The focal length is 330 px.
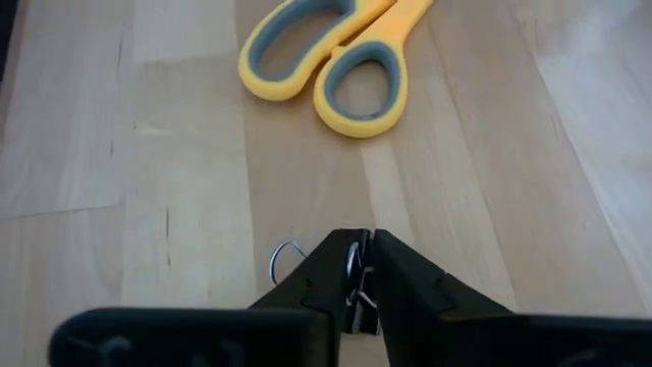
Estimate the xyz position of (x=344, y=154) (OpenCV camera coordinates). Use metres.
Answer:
(0.007, -0.014, 0.138)

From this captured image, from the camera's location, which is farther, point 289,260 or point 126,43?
point 126,43

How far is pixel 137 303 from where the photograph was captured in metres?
0.12

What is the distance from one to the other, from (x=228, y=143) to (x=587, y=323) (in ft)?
0.42

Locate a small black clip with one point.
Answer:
(356, 280)

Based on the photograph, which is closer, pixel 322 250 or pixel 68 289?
pixel 322 250

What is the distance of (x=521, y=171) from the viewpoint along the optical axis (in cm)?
14.0

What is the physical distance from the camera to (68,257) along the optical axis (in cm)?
11.9

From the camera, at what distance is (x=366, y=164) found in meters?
0.14

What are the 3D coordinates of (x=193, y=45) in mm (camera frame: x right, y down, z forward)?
(-64, -66, 153)

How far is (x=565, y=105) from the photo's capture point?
0.499 feet

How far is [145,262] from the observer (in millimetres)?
120

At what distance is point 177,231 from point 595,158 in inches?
7.01

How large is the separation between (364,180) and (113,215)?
0.10 meters

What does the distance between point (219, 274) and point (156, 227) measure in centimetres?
3.1

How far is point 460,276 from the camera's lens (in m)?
0.12

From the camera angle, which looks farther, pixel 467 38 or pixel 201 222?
pixel 467 38

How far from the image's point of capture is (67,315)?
0.11 metres
